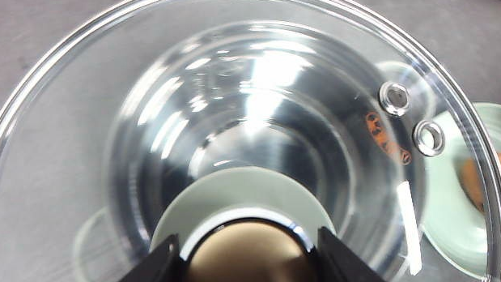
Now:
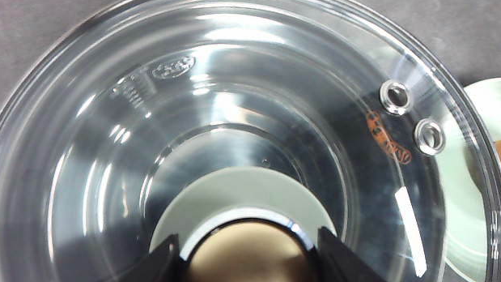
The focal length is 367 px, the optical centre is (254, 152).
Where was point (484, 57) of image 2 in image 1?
[472, 89]
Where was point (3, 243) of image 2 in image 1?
[115, 163]
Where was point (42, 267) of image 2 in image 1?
[134, 188]
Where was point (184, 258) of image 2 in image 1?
moved
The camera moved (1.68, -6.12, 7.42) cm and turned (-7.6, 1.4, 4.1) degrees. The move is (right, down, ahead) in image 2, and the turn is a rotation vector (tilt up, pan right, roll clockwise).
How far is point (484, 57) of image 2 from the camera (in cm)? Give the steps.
Match in image 1: (472, 89)
Lens distortion: small
With the camera's turn undone = (472, 89) rotated by (7.6, -1.4, -4.1) degrees = (461, 23)
Shift in y = 23 - 57 = -34 px
Pixels from centre = 23 - 152 = -129 px
Depth = (focal length * move down - pixels from centre * move ahead) / shift = (367 * (-6.12) - (-129) * 7.42) / (-34) = (-2246.04 - (-957.18)) / (-34) = -1288.86 / (-34) = 37.9 cm
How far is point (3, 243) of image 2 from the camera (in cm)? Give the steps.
Match in image 1: (115, 163)
Lens distortion: small
With the camera's turn undone = (115, 163) rotated by (7.6, -1.4, -4.1) degrees = (104, 124)
Shift in y = 124 - 243 = -119 px
Pixels from centre = 124 - 152 = -28 px
Depth = (focal length * move down - pixels from centre * move ahead) / shift = (367 * (-6.12) - (-28) * 7.42) / (-119) = (-2246.04 - (-207.76)) / (-119) = -2038.28 / (-119) = 17.1 cm
